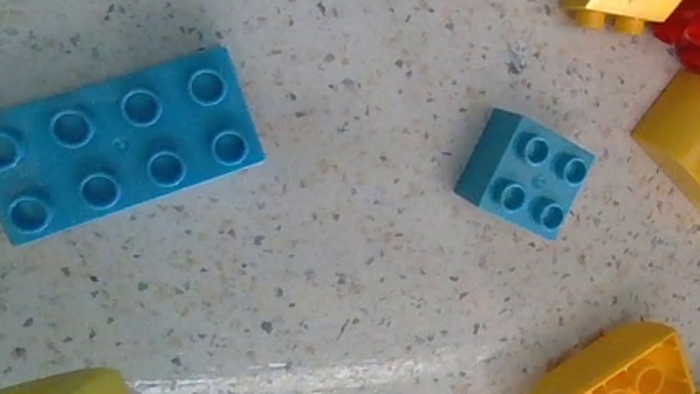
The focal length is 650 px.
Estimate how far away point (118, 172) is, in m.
0.158
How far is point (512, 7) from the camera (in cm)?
20.8
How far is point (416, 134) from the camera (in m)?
0.206
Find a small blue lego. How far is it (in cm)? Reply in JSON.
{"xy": [523, 174], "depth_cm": 20.1}
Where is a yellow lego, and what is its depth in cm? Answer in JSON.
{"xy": [611, 389], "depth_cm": 23.3}
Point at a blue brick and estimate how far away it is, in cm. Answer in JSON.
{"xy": [63, 161], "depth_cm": 15.3}
